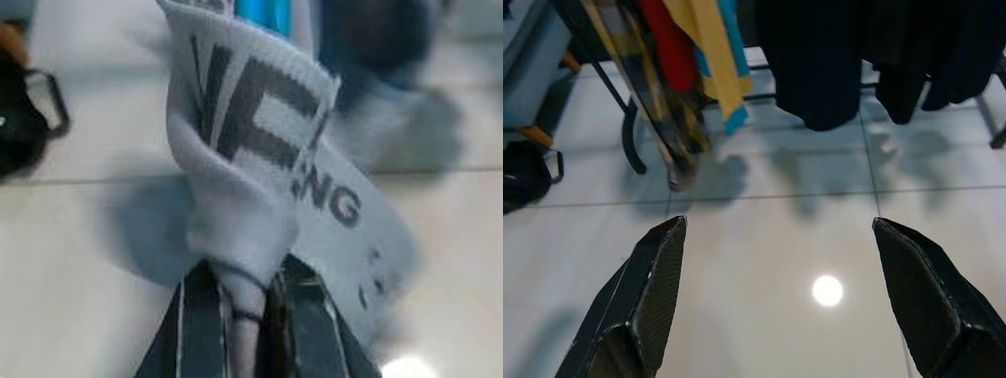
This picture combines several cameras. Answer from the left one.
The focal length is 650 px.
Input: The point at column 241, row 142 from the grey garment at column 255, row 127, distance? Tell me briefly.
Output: 0.3 cm
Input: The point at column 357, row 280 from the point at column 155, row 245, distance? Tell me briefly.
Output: 82.6 cm
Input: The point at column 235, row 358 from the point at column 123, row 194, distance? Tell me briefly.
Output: 91.8 cm
